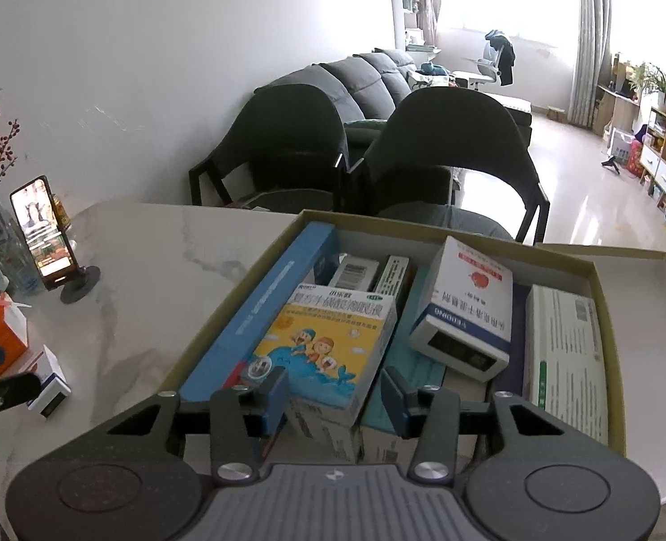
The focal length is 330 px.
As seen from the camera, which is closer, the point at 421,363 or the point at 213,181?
the point at 421,363

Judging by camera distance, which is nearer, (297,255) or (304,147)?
(297,255)

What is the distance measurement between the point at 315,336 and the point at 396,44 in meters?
3.700

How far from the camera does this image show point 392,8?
2622 mm

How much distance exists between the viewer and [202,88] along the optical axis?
957 mm

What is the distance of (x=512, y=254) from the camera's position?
22.0 centimetres

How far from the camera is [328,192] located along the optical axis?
115.4 centimetres

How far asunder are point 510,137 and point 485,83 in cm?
339.0

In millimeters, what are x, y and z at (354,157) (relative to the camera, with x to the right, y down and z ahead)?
(70, -381, 1085)

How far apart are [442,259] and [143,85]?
0.958m

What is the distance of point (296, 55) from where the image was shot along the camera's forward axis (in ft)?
4.666

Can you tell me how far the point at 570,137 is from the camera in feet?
9.133

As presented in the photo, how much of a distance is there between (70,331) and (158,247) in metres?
0.188

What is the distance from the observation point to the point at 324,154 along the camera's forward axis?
1.075 m

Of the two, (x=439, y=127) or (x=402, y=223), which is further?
(x=439, y=127)

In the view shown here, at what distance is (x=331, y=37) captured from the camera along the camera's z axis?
1.702 metres

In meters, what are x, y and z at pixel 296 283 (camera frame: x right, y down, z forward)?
(-0.024, 0.009, 0.223)

